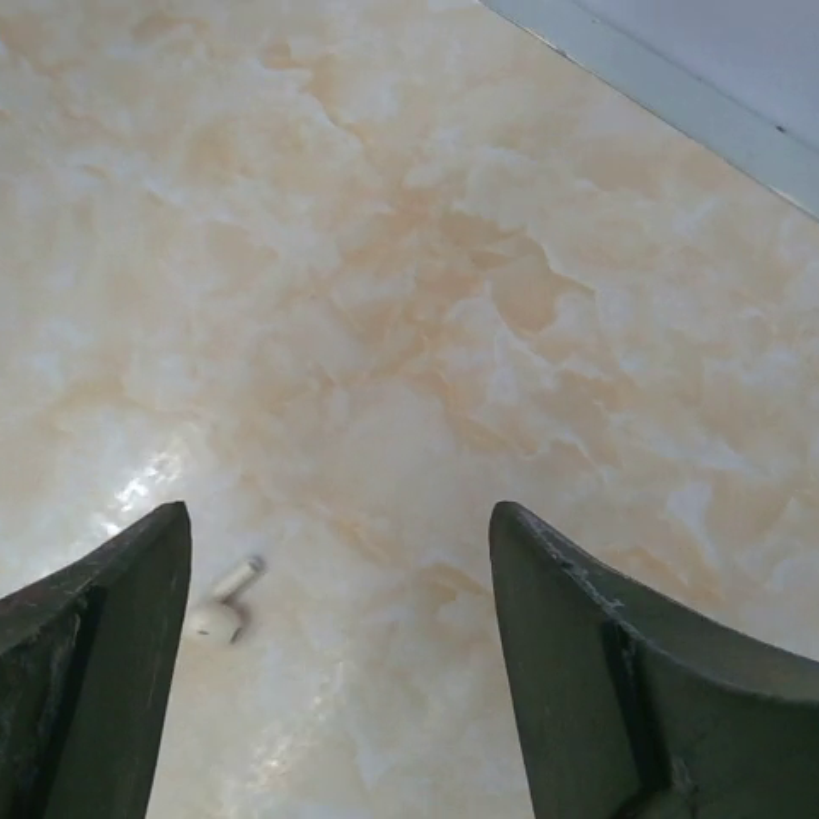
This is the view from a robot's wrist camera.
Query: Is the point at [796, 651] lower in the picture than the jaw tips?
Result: yes
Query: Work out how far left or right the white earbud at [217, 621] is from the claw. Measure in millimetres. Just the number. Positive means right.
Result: -44
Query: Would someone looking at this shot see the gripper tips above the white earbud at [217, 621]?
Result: yes
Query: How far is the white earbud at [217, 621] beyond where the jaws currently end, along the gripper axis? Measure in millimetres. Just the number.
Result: 27
